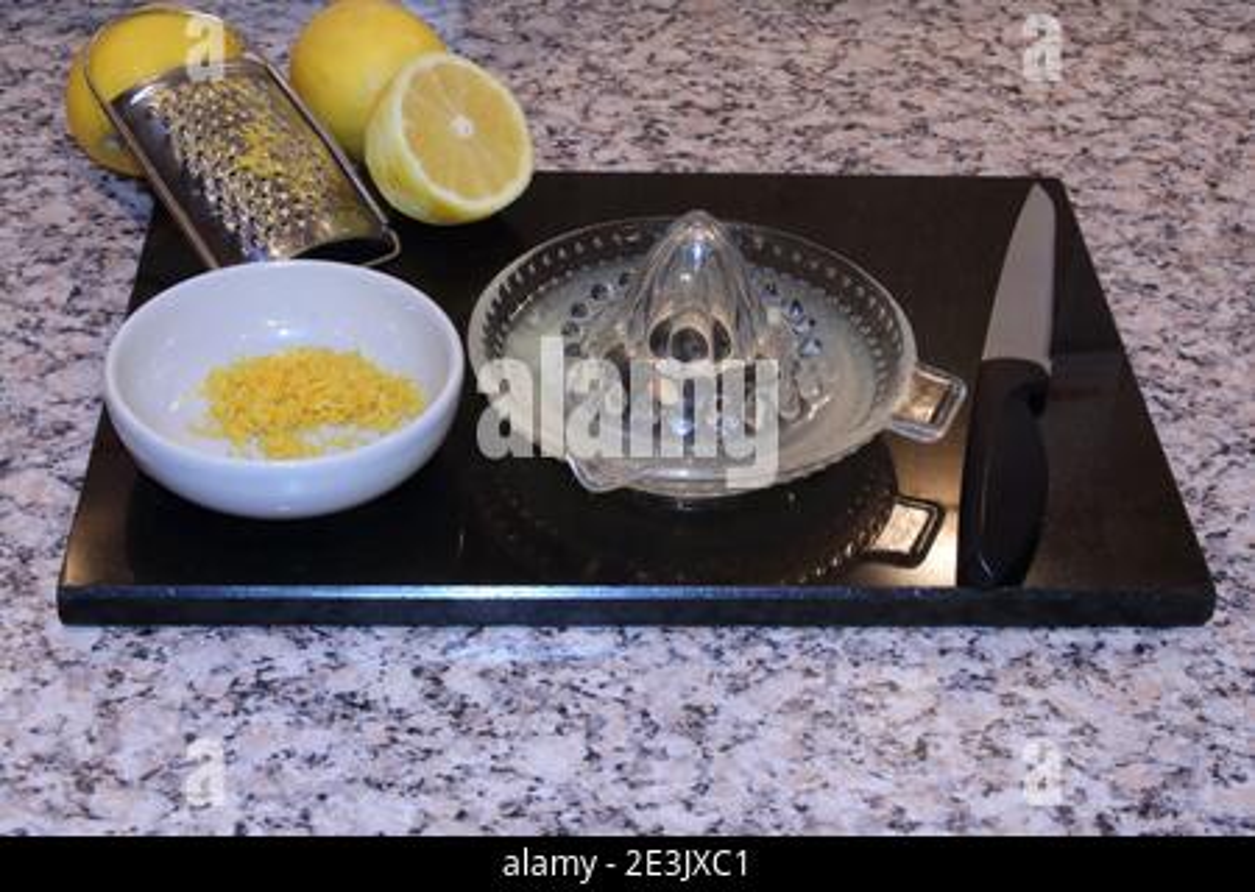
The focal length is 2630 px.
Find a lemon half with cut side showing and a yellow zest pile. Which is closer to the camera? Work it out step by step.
Lemon half with cut side showing: at (447, 143), depth ≈ 104.6 cm
Yellow zest pile: at (305, 402), depth ≈ 92.9 cm
Comparison: 92.9 < 104.6
Answer: yellow zest pile
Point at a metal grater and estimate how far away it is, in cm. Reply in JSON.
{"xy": [249, 168], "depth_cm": 104.0}
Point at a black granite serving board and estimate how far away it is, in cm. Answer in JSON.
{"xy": [653, 542], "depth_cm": 90.3}
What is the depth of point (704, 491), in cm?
89.7
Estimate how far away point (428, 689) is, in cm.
87.0
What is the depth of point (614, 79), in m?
1.211
